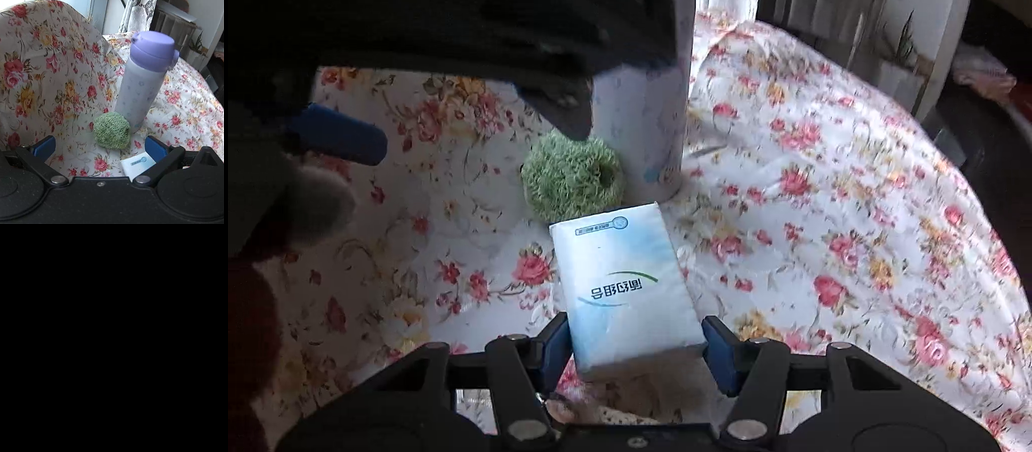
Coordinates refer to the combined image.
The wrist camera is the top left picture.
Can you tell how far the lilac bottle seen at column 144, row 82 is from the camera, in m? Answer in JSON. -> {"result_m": 0.183}
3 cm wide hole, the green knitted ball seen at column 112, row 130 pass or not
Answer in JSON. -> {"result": false}
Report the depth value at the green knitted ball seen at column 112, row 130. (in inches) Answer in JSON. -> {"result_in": 8.3}
